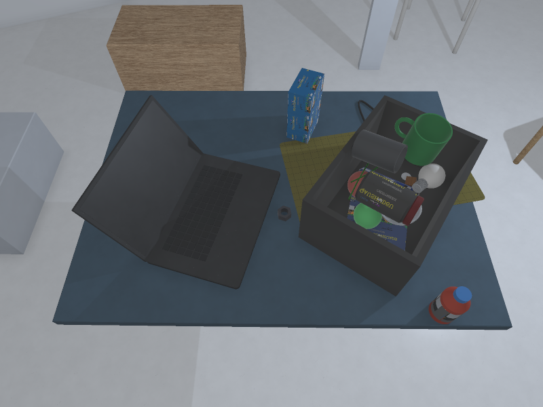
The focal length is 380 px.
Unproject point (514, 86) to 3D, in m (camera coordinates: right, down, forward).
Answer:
(1.439, -0.694, 2.259)

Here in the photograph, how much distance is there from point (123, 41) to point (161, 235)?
1.492m

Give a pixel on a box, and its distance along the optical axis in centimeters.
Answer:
(304, 104), 97.6 centimeters

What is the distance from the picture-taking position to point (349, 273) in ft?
2.893

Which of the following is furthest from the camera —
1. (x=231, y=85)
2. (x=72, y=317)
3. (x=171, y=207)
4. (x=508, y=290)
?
(x=231, y=85)

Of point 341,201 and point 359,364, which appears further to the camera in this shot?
point 359,364

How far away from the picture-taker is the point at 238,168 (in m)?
1.033

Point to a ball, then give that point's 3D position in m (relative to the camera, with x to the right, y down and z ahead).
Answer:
[366, 216], at (0.220, 0.031, 0.880)

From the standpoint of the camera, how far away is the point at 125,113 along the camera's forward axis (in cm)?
116.6

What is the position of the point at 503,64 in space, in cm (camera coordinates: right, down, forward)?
(144.1, -86.7, 236.8)

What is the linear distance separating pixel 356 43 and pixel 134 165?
2076mm

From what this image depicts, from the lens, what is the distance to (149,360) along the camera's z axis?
146.1 cm

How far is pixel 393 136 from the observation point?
1016mm

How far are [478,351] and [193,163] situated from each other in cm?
129.1

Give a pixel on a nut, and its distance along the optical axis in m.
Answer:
(284, 216), 0.945 m

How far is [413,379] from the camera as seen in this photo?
1417 millimetres

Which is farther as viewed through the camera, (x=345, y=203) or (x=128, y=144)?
(x=345, y=203)

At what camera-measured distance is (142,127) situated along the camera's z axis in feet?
2.949

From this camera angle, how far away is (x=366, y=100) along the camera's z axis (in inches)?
46.73

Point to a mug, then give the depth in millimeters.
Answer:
(379, 150), 834 millimeters

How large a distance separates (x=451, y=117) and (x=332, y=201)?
1.501 meters
